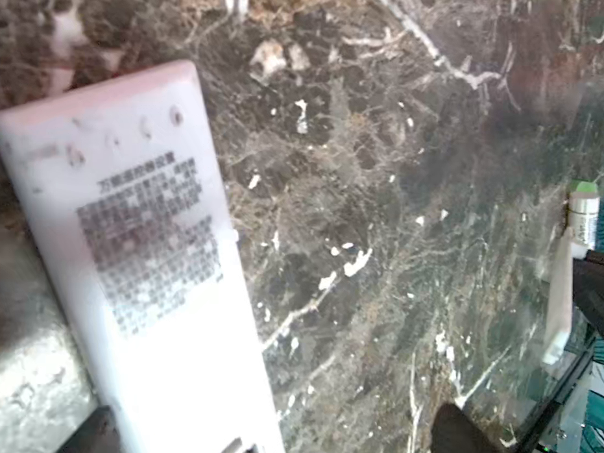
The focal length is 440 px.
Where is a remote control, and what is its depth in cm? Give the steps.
Position in the image: (161, 316)
Endpoints: (84, 362), (253, 315)
Size in pixels = √((253 - 84)² + (362 - 315)²) = 175 px
Actual size ≈ 4.9 cm
Distance = focal length × actual size / size in pixels = 440 × 4.9 / 175 = 12.3 cm
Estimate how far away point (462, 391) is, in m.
0.32
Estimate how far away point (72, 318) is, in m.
0.11
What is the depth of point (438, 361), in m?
0.29
